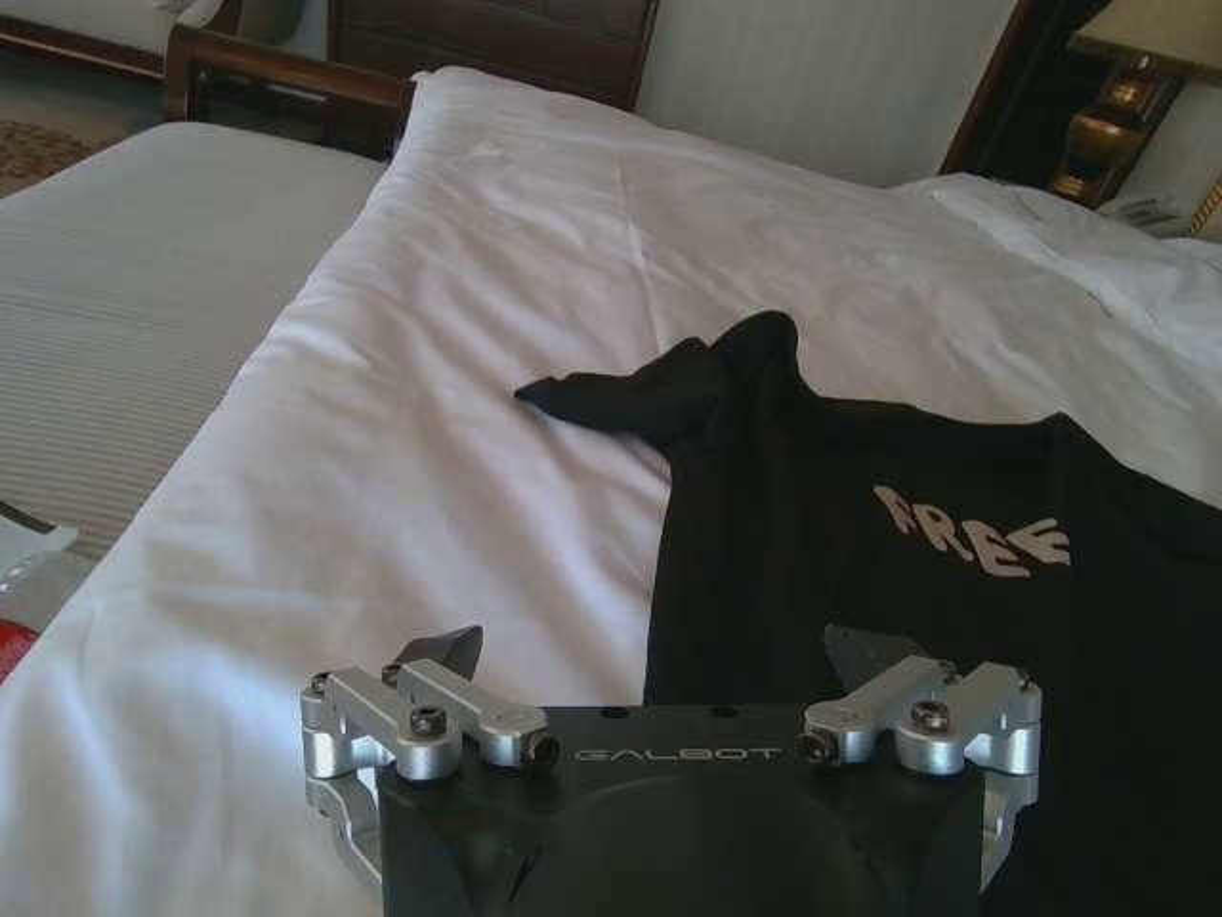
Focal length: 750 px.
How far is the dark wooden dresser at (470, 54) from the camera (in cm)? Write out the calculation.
Actual span: about 114.5 cm
Edges: (329, 54), (644, 54)
Span in the image = 644 - 329 = 315 px
Distance from the camera = focal length * actual span / span in the image = 750 * 114.5 / 315 = 272.6 cm
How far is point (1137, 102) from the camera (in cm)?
222.5
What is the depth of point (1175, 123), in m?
2.320
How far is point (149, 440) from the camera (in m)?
0.650
